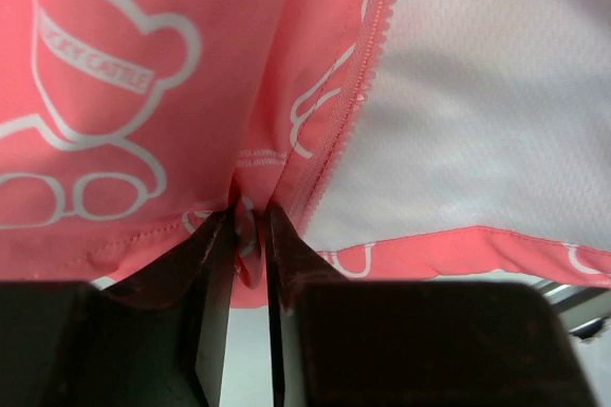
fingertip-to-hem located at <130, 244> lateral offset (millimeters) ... left by 45
